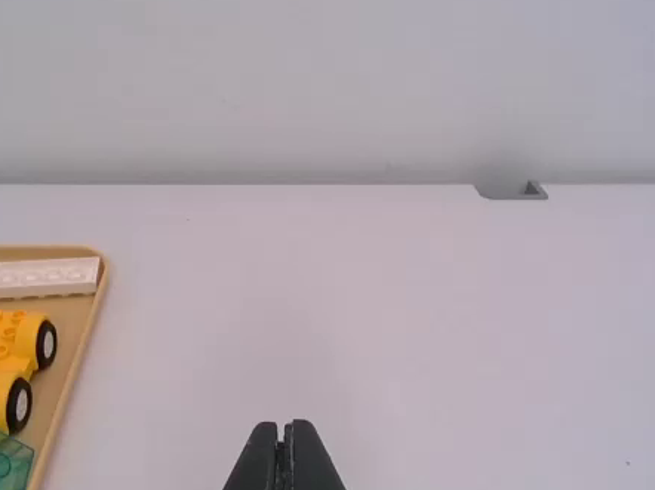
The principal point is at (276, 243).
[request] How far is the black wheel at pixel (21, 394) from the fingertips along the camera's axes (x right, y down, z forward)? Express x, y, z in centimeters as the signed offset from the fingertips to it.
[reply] (-13.9, 4.8, 21.9)
